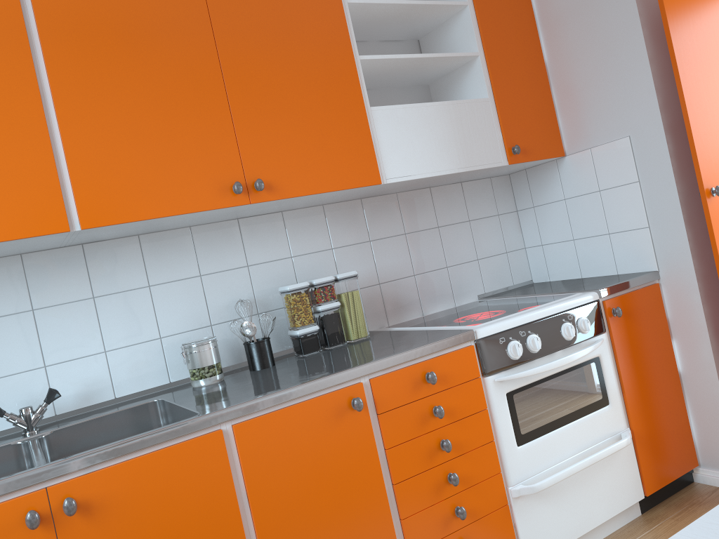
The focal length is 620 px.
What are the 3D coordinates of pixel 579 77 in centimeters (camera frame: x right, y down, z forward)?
(101, -78, 263)

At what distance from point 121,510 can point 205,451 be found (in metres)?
0.23

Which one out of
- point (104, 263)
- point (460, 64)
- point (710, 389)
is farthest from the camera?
point (460, 64)

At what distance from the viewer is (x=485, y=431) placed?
1981 millimetres

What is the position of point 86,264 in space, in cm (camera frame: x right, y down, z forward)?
(-86, 1, 209)

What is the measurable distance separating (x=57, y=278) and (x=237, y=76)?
0.89 meters

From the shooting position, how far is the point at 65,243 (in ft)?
6.57

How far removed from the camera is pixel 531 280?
3.06 meters

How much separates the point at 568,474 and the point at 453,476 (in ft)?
1.52

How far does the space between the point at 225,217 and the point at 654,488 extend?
1.89 m

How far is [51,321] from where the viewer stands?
2024mm

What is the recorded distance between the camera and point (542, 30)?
2743mm

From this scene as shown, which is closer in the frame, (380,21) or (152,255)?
(152,255)

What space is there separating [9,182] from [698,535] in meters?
1.71

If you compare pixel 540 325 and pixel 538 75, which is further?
pixel 538 75

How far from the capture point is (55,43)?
178 cm

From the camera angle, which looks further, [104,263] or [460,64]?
[460,64]

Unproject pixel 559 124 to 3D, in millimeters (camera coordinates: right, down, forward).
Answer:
(971, -612, 2757)

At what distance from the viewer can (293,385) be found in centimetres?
170

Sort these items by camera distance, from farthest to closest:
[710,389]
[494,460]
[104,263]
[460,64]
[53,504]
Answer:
[460,64] → [710,389] → [104,263] → [494,460] → [53,504]

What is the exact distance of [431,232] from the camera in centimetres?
280

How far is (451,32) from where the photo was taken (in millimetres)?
2694

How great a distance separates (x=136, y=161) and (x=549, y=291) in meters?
1.69
